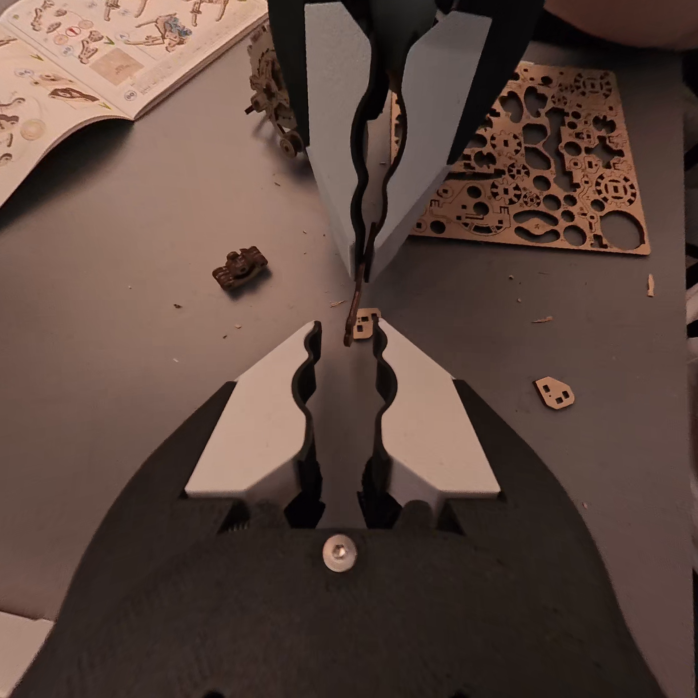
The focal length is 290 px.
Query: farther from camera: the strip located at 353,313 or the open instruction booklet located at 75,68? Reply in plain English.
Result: Of the pair the strip located at 353,313 and the open instruction booklet located at 75,68, the one farther out is the open instruction booklet.
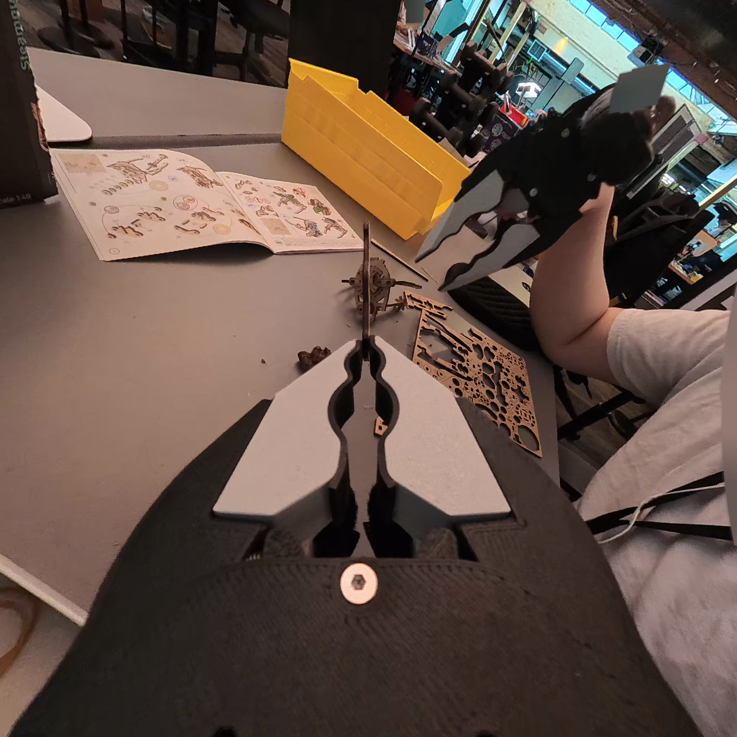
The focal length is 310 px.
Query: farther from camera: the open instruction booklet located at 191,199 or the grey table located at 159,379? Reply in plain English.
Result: Of the pair the open instruction booklet located at 191,199 and the grey table located at 159,379, the one farther out is the open instruction booklet.
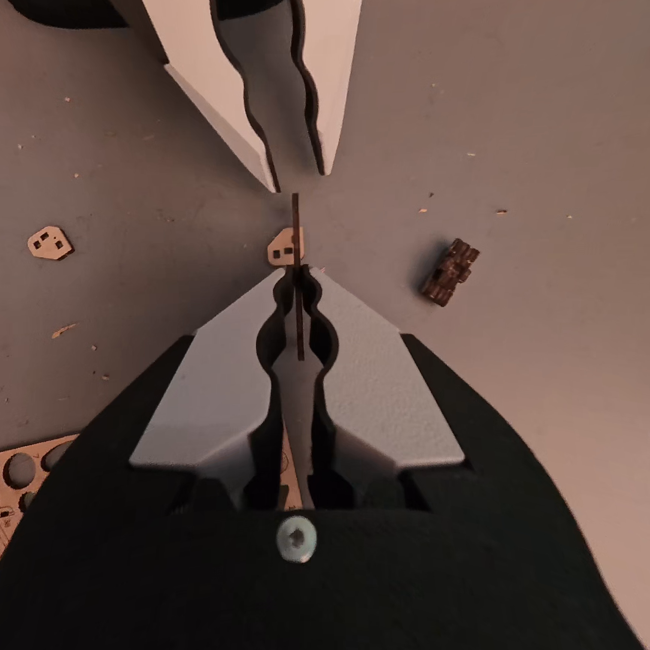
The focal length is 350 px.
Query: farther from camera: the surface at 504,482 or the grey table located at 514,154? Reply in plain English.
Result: Of the pair the surface at 504,482 and the grey table located at 514,154, the one farther out is the grey table located at 514,154.
